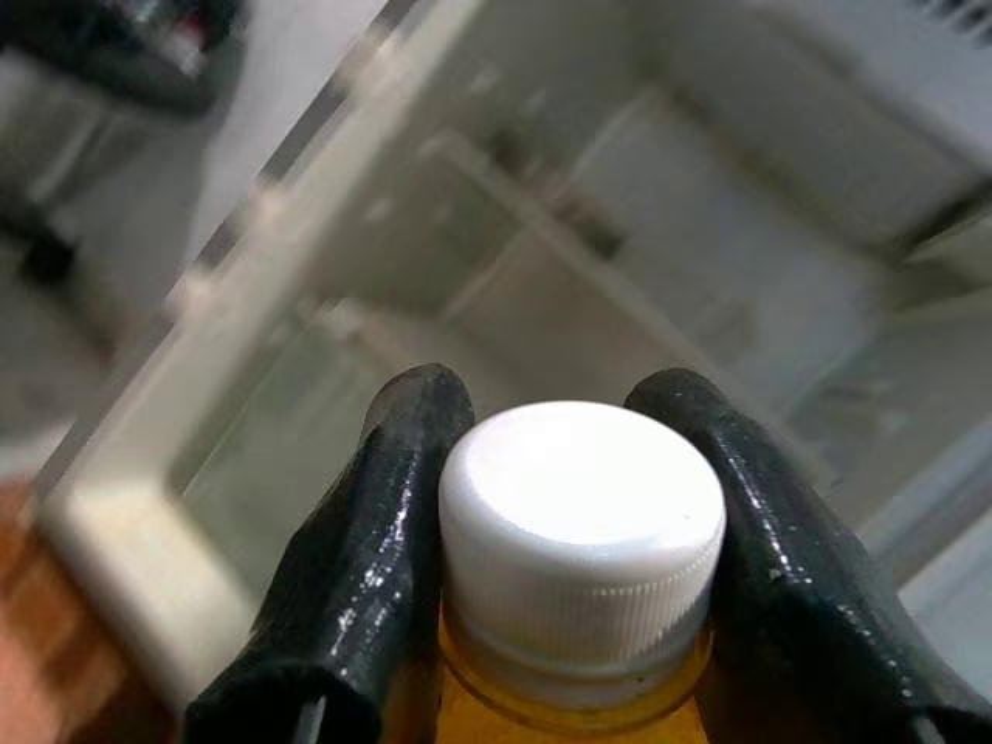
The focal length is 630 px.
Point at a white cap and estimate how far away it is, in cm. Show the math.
Pixel: (583, 518)
Endpoints: (582, 402), (582, 707)
Size in pixels = 707 - 402 = 305 px
Physical size: about 3.1 cm
Depth = focal length * physical size / size in pixels = 630 * 3.1 / 305 = 6.4 cm
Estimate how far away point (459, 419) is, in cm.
8.0
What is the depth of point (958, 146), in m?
0.42
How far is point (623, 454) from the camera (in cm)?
6.6
